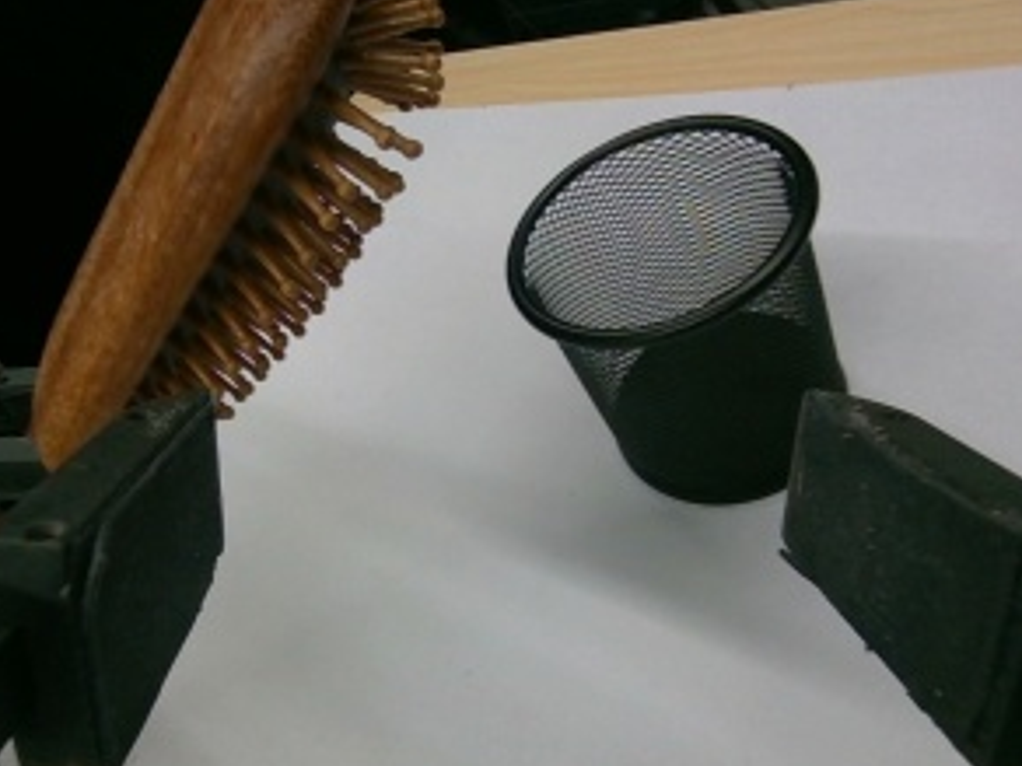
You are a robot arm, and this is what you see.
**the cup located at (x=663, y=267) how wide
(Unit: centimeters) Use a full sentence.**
In reality, the cup located at (x=663, y=267) is 7.9 centimeters wide.

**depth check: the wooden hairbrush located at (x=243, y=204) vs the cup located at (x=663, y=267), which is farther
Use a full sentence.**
Seen from the camera, of the wooden hairbrush located at (x=243, y=204) and the cup located at (x=663, y=267) the further one is the cup.

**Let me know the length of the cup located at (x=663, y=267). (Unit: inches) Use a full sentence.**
The object referred to as the cup located at (x=663, y=267) is roughly 5.0 inches long.

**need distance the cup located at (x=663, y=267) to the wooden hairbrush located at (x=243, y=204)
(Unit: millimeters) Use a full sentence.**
The cup located at (x=663, y=267) and the wooden hairbrush located at (x=243, y=204) are 180 millimeters apart.

